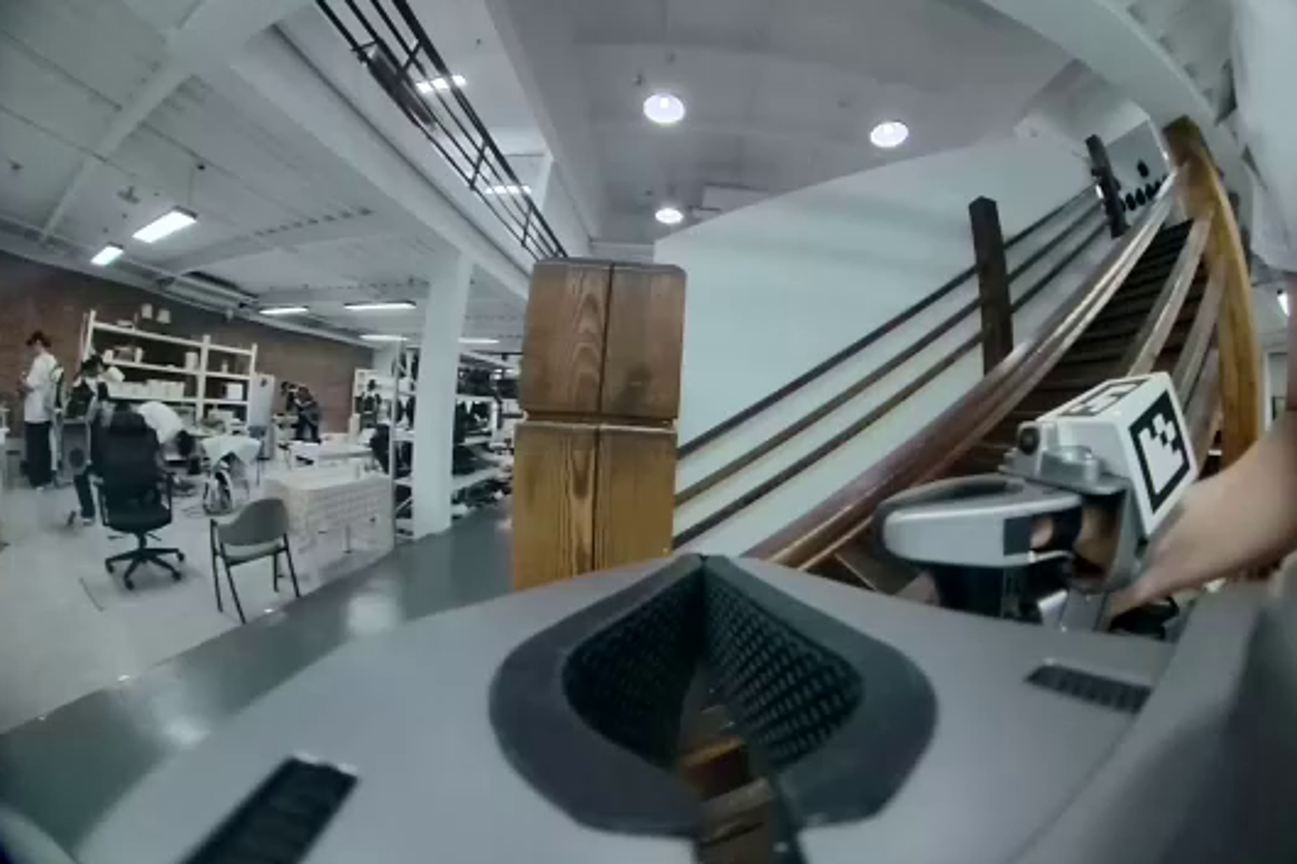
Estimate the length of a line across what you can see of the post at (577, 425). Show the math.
True size ≈ 13.9 cm
Edge pixels: (525, 422), (676, 431)
Size in pixels = √((676 − 525)² + (431 − 422)²) = 151 px
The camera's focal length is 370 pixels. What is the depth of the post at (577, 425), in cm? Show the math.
Distance = focal length × true size ÷ size in pixels = 370 × 13.9 ÷ 151 = 34.1 cm
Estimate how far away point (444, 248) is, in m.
2.590
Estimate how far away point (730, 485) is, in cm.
175.2
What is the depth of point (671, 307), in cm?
34.0
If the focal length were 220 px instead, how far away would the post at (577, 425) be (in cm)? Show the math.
Distance = focal length × true size ÷ size in pixels = 220 × 13.9 ÷ 151 = 20.3 cm
